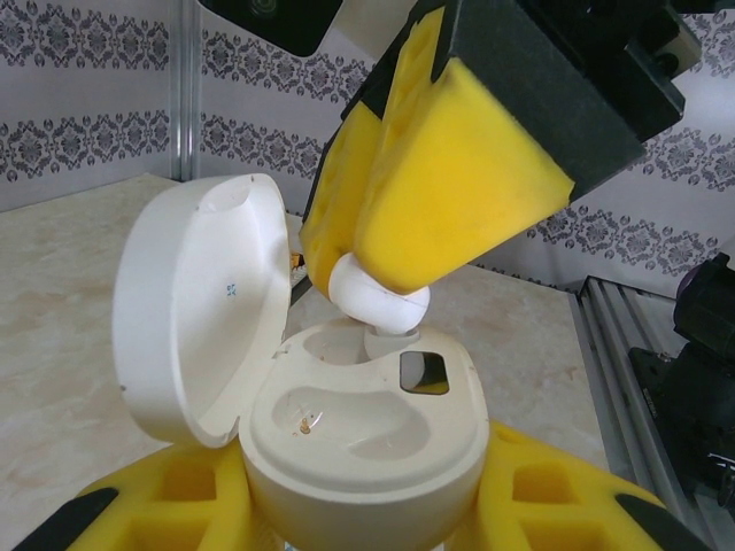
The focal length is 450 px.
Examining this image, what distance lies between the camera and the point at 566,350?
496 mm

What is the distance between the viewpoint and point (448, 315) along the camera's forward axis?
522 millimetres

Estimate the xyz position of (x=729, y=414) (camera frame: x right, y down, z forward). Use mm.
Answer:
(315, 116, 381)

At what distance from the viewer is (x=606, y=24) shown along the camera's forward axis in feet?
0.350

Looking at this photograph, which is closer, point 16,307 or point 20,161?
point 16,307

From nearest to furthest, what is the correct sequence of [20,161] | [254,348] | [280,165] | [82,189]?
[254,348] → [20,161] → [82,189] → [280,165]

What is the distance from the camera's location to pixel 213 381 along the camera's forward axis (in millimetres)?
74

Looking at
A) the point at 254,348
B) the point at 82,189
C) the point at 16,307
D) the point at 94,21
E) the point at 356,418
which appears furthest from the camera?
the point at 82,189

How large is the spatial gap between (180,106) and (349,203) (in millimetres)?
791

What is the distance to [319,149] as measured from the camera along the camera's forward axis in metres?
0.763

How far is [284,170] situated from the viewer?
797 millimetres

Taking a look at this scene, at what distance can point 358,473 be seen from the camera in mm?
58

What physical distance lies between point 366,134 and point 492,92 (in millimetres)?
53

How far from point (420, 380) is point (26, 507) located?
0.279 meters

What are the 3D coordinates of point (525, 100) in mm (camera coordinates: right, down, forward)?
(31, -33, 83)

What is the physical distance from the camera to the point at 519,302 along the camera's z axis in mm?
584

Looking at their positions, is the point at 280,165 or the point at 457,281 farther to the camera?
the point at 280,165

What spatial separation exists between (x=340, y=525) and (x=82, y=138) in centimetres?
73.3

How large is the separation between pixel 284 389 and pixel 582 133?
0.246 feet

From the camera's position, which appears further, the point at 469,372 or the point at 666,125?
the point at 666,125

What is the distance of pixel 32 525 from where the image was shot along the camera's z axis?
239mm

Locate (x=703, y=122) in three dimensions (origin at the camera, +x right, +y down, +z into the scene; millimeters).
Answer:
(452, -207, 588)

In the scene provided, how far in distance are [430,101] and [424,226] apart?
0.071 feet
